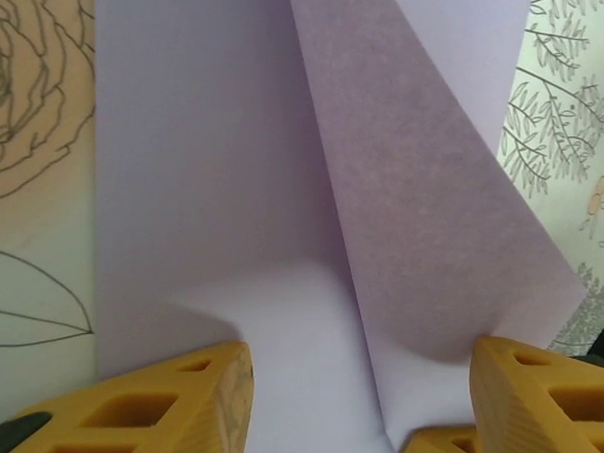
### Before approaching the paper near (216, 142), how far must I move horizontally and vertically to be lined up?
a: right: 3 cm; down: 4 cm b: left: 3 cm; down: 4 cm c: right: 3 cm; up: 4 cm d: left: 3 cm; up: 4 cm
d

